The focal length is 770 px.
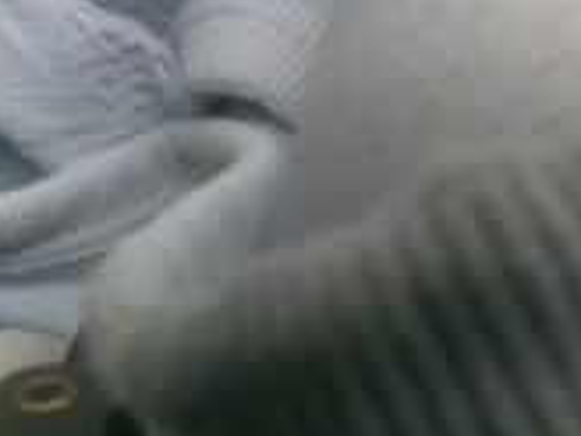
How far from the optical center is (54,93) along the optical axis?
0.352ft

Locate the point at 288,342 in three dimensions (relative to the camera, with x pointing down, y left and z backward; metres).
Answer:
(0.010, 0.000, -0.063)

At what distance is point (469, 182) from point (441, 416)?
0.018 m

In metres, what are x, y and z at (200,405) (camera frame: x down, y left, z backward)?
(0.017, 0.008, -0.069)

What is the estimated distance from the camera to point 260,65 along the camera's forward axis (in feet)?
0.344

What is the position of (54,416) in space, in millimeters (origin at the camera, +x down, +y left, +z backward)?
(21, 25, -79)

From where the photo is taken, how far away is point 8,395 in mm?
83

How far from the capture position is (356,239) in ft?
0.204

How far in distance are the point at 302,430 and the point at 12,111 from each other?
0.067m

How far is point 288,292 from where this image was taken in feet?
0.208

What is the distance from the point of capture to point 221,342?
67 mm

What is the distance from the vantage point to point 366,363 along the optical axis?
6.0 cm

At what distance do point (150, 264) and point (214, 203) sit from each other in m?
0.013

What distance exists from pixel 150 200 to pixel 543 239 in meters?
0.064

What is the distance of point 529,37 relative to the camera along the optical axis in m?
0.068

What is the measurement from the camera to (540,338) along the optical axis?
0.055 m
